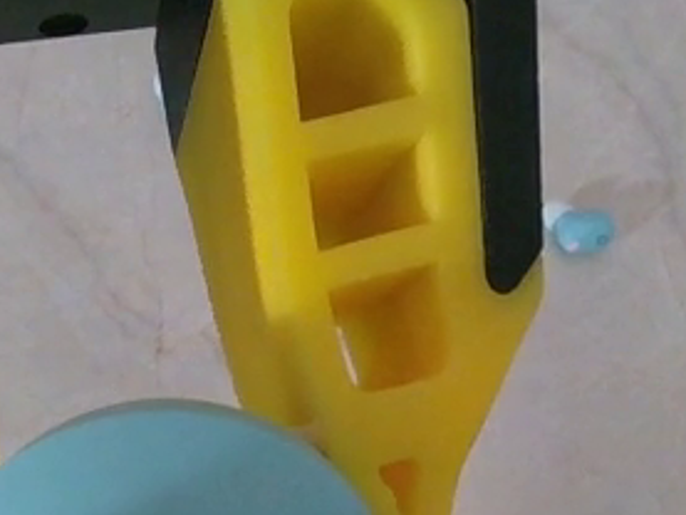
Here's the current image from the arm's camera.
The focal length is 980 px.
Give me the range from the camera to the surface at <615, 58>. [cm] 42.6 centimetres or so.
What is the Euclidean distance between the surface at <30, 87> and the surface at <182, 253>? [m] I get 0.095 metres.
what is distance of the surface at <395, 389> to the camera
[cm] Depth: 8.6 centimetres.
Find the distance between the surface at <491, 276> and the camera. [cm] Roughly 8.8 centimetres.
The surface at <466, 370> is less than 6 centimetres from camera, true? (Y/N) N
